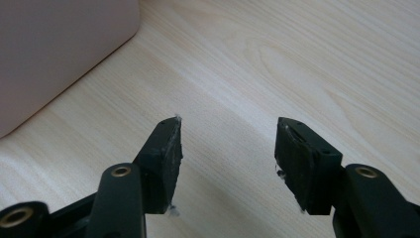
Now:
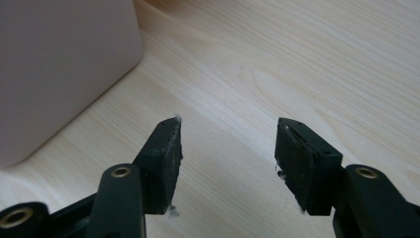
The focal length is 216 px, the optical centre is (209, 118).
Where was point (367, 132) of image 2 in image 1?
[379, 115]
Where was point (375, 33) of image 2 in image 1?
[390, 11]
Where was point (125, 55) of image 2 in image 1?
[120, 22]
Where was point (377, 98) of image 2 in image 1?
[390, 80]
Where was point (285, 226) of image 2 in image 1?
[292, 211]
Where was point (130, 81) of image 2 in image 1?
[125, 54]
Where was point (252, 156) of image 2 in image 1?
[257, 137]
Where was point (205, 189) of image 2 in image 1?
[207, 171]
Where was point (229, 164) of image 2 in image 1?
[233, 144]
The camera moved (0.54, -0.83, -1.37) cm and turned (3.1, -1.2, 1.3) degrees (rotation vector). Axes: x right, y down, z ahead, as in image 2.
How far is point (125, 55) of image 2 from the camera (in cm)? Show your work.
Match in image 1: (120, 22)
Lens distortion: small
Corrected for the turn = (120, 22) rotated by (-3.1, 1.2, -1.3) degrees = (125, 38)
Shift in y = 38 − 55 = -17 px
Pixels from centre = 38 − 118 = -80 px
Depth = (focal length × move down − pixels from centre × move ahead) / shift = (216 × (-0.83) − (-80) × (-1.37)) / (-17) = (-179.28 − 109.6) / (-17) = -288.88 / (-17) = 17.0 cm
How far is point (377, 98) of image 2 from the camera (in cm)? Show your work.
Match in image 1: (390, 80)
Lens distortion: small
Corrected for the turn = (390, 80) rotated by (-3.1, 1.2, -1.3) degrees = (395, 87)
Shift in x = 395 − 377 = 18 px
Pixels from centre = 395 − 209 = 186 px
Depth = (focal length × move right − pixels from centre × move ahead) / shift = (216 × 0.54 − 186 × (-1.37)) / 18 = (116.64 − (-254.82)) / 18 = 371.46 / 18 = 20.6 cm
